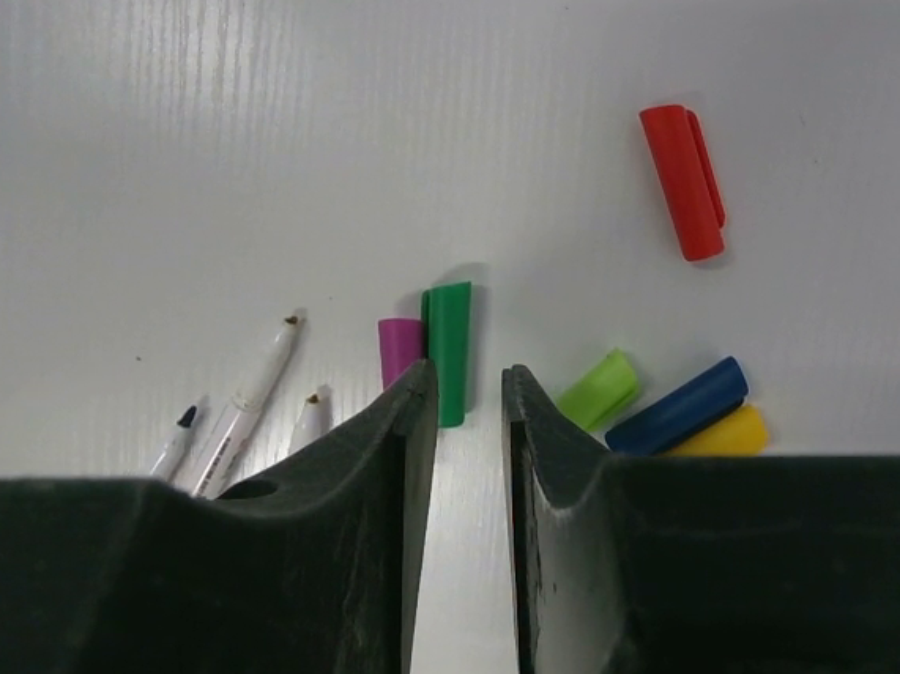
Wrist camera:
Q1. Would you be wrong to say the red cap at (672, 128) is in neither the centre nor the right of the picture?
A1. Yes

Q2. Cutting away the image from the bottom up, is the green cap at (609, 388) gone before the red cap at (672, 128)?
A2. Yes

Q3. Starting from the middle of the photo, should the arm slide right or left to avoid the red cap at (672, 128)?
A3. Left

